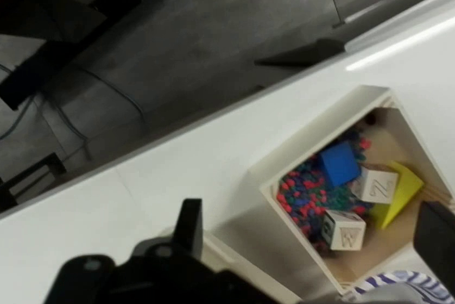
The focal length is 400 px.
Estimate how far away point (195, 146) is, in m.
0.372
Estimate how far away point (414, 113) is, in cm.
38.1
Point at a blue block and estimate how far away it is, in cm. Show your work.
Location: (340, 166)
Opposite edges: (323, 171), (355, 158)
Size in the image = sqrt((355 - 323)**2 + (171 - 158)**2) = 35 px
Physical size ~ 3.2 cm
Depth = focal length * physical size / size in the image = 400 * 3.2 / 35 = 36.6 cm
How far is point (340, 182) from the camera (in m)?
0.369
